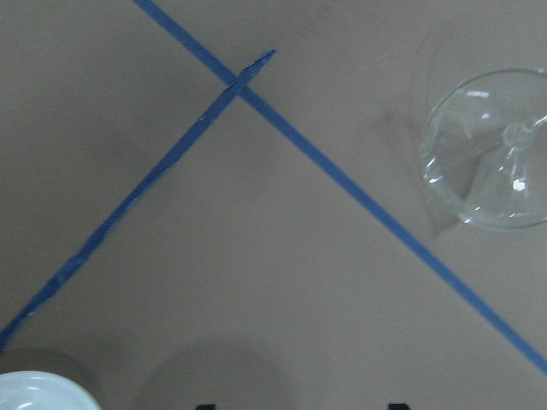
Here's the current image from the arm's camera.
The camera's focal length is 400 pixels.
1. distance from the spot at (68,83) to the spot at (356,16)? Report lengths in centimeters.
Roughly 22.5 cm
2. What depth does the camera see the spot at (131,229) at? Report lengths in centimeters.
Roughly 28.0 cm
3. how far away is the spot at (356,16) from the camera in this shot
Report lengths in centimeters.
Roughly 32.0 cm
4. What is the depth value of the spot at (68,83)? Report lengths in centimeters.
Roughly 27.8 cm
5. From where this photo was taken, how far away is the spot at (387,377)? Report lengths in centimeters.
Roughly 30.8 cm
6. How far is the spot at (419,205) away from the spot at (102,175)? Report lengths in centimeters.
Roughly 24.2 cm
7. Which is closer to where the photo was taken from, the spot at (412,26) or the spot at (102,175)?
The spot at (102,175)
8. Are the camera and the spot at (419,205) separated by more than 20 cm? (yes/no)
Yes
